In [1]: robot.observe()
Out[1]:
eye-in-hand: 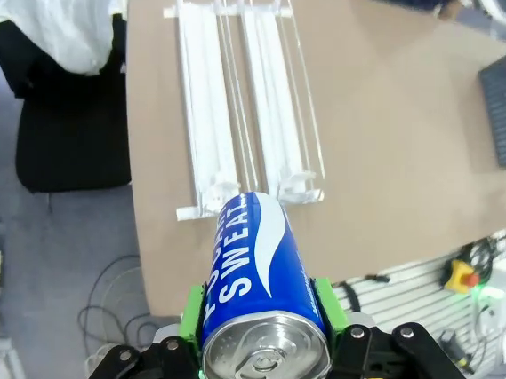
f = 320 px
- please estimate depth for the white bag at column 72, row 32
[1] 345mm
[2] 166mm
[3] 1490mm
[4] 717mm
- 4
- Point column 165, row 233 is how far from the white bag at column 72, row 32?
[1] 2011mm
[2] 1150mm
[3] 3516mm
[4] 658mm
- 4
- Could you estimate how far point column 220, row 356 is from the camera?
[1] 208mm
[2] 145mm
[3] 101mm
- 3
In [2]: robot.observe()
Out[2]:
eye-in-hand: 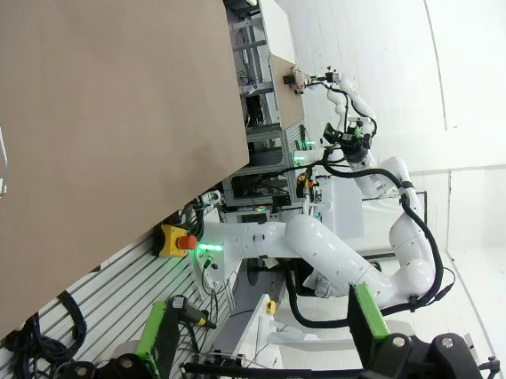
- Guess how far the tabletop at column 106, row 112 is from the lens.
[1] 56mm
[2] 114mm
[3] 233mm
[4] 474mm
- 4
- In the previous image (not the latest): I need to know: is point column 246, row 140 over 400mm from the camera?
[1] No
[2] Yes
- 2
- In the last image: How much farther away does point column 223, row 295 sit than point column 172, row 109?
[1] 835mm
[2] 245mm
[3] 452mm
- 3
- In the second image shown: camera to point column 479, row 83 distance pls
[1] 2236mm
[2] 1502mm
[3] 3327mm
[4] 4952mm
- 3
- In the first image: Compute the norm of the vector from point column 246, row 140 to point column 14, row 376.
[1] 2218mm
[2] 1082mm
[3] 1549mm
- 3
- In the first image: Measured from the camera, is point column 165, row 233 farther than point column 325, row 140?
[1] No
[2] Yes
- 1
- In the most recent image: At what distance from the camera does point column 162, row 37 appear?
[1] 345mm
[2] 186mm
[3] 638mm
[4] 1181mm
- 3
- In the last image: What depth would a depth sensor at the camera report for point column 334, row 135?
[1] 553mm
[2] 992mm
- 2
